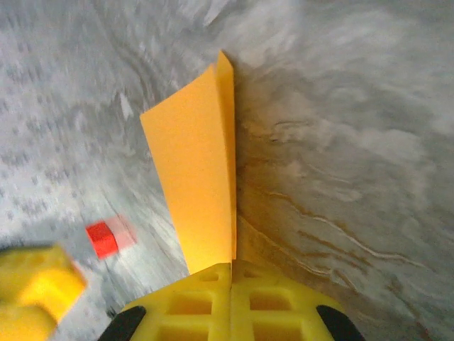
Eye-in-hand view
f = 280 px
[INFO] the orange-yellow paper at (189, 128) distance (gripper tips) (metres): 0.060
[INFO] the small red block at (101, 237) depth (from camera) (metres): 0.412
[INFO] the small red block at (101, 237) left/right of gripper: left
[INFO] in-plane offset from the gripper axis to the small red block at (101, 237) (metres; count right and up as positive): (-0.189, -0.194)
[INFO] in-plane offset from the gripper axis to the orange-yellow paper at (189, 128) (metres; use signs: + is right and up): (-0.017, 0.038)
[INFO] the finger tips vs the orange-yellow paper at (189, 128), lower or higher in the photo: lower
